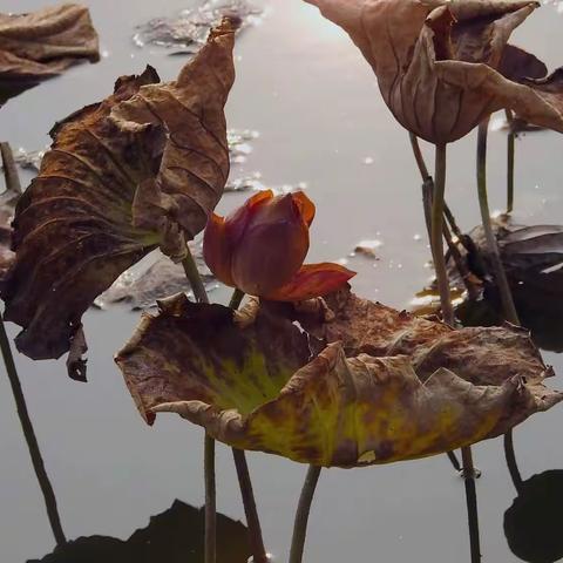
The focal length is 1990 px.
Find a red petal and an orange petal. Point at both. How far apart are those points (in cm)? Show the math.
Red petal: pixel (270, 246), depth ≈ 159.3 cm
Orange petal: pixel (312, 283), depth ≈ 164.0 cm
Offset in the image plane ≈ 4.5 cm
Depth offset = 164.0 - 159.3 = 4.7 cm
Total distance = √(offset in the image plane² + depth offset²) = √(4.5² + 4.7²) = 6.5 cm
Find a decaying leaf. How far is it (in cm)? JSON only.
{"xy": [334, 384], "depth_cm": 145.3}
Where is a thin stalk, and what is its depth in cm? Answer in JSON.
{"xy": [495, 268], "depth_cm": 213.9}
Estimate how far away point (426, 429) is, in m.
1.481
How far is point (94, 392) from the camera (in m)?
2.150
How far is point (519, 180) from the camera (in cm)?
250.7
